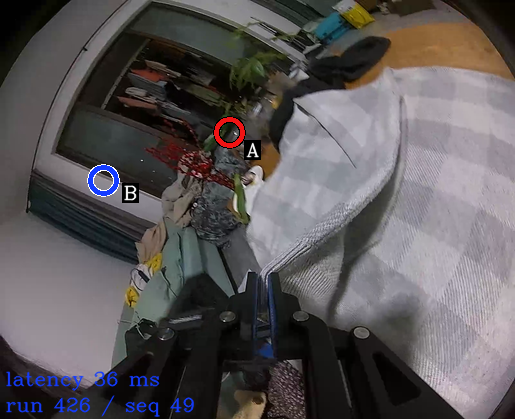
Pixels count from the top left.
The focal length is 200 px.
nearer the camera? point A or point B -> Point A, I think.
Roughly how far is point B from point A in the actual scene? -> Close to 266 cm.
